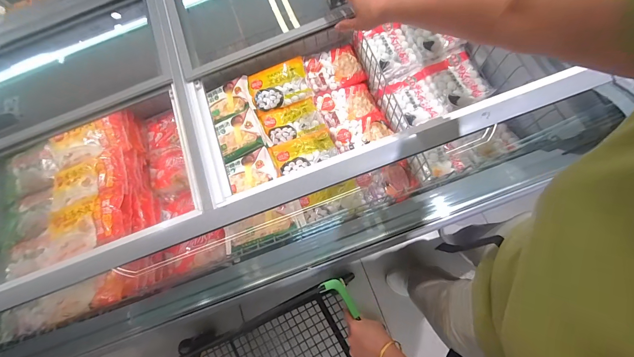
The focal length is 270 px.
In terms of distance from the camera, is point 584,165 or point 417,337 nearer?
point 584,165

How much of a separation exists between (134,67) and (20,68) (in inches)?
10.30

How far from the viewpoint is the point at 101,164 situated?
890 millimetres

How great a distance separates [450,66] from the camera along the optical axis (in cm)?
93.8

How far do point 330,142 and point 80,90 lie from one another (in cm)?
79.2

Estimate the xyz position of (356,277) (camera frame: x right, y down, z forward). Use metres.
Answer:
(0.175, 0.445, 1.212)

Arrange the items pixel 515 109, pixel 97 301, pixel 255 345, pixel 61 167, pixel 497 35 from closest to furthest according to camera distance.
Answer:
pixel 497 35 → pixel 515 109 → pixel 97 301 → pixel 255 345 → pixel 61 167

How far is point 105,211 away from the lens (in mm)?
801

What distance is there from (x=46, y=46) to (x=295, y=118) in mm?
718

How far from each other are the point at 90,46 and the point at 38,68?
0.147m

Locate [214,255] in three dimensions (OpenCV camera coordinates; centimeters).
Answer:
(-32.4, 24.3, 85.0)

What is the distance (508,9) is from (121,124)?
1117 millimetres

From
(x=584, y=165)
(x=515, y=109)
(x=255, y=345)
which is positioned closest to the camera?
(x=584, y=165)

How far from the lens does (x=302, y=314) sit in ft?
2.651

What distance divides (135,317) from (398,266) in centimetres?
94.7

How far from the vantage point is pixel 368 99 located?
3.307 ft

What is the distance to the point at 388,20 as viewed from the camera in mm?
481

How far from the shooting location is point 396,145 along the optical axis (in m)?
0.487

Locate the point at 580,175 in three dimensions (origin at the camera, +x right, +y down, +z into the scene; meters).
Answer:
(0.210, -0.003, 0.215)

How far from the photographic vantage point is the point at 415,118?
881 millimetres

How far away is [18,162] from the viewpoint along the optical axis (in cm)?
96.3

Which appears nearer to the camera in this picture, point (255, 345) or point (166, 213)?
point (255, 345)

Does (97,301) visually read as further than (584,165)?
Yes
